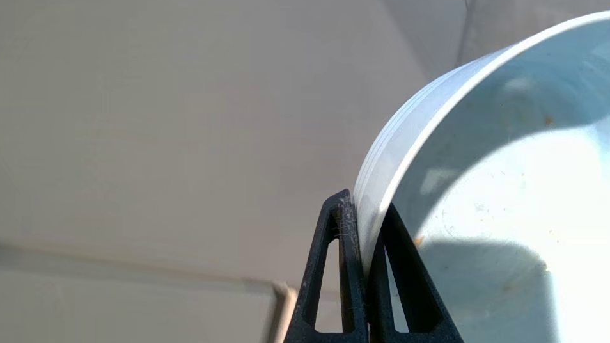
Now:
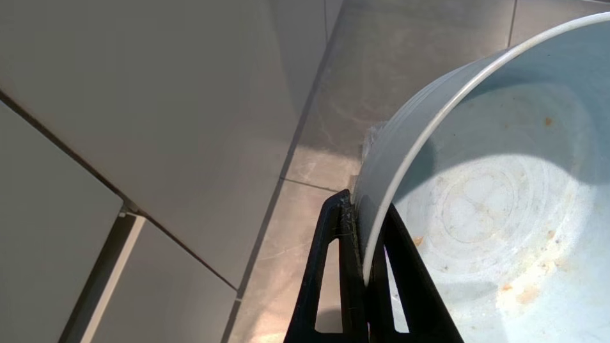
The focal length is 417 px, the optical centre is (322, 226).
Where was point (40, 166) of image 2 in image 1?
[198, 306]
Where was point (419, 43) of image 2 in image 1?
out of view
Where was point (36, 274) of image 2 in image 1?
out of view
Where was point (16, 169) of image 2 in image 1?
[179, 320]
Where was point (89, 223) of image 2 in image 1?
[248, 328]
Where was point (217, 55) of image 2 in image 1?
[345, 105]
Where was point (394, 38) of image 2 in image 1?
out of view
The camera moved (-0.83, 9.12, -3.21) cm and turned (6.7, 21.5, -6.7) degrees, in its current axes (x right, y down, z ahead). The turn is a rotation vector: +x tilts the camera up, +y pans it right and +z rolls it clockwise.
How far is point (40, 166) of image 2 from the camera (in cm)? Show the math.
Same point in image 1: (198, 306)
Lens distortion: small
Without the rotation = (198, 306) rotated by (-6.7, -21.5, 6.7) degrees = (-28, 353)
Parallax in y = 353 - 166 = 187 px
Pixels from centre = 353 - 226 = 127 px
Depth = (focal length * move down - pixels from centre * move ahead) / parallax = (417 * 9.12 - 127 * (-3.21)) / 187 = (3803.04 - (-407.67)) / 187 = 4210.71 / 187 = 22.5 cm
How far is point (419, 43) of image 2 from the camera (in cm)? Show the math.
Same point in image 1: out of view, so can't triangulate
Depth by eye: about 88.7 cm
